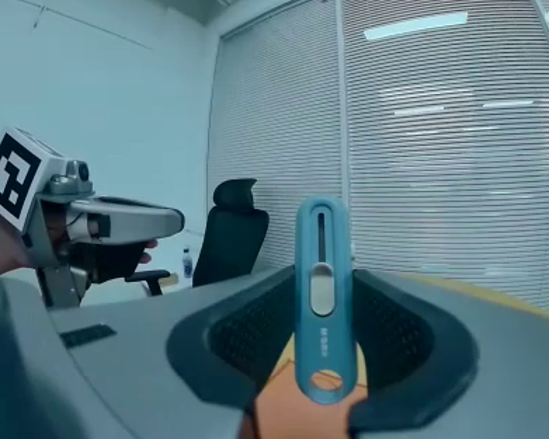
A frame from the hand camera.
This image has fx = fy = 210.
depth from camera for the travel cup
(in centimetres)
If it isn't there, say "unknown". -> unknown
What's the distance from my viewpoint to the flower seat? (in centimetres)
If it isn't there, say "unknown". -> unknown
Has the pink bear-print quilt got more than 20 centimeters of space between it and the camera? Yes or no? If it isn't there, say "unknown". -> unknown
Locate the knife and estimate the distance from the camera (centimetres). If it isn't there, say "unknown". -> (320,292), 10.0 centimeters
Depth to the point at (169,239), please. (in centimetres) -> 176.6 centimeters
